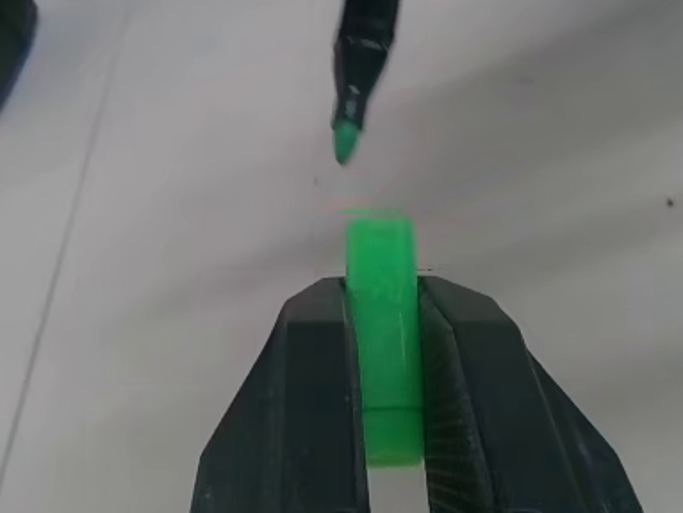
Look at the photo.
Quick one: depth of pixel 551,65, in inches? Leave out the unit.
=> 9
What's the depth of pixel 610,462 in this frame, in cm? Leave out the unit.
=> 7
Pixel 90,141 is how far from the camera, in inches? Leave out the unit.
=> 14
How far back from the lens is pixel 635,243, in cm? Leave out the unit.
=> 18
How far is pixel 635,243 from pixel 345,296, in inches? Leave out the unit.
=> 5
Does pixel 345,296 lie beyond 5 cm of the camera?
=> Yes
